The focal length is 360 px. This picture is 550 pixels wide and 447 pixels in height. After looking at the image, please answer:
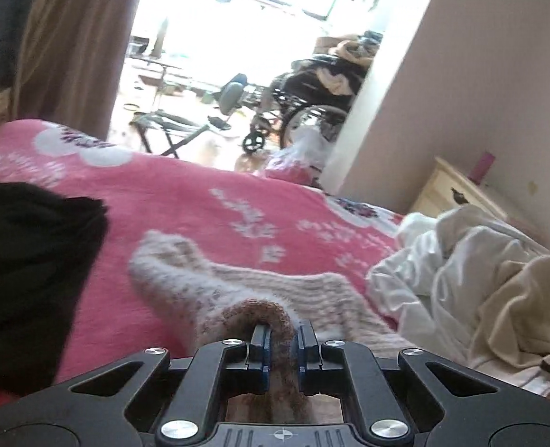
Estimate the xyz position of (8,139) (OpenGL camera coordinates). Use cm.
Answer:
(-44.4, 14.6, -45.6)

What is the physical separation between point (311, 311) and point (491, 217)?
0.372 meters

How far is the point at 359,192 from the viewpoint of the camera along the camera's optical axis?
170.5 cm

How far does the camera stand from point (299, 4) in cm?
240.8

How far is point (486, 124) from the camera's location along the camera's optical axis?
5.023ft

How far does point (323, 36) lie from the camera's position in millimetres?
1827

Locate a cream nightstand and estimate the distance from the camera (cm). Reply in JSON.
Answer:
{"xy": [455, 191], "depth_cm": 138.0}

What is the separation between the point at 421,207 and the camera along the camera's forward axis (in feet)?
5.145

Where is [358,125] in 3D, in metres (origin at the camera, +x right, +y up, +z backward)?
(0.403, 0.479, -1.642)

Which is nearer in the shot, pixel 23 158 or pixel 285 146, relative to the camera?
pixel 23 158

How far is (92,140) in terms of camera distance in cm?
56.3

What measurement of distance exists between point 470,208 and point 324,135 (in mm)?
1416

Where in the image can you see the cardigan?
(235,278)

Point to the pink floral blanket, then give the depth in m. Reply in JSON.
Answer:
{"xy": [188, 197], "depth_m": 0.532}

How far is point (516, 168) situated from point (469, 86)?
468 mm

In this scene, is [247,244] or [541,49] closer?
[247,244]

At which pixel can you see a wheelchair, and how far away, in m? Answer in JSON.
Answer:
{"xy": [306, 97], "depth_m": 1.845}

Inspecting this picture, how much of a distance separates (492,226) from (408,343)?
0.857 ft

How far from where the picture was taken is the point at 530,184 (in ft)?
4.499

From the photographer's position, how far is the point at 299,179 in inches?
68.73

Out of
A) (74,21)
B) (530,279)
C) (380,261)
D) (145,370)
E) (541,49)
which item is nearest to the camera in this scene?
(145,370)
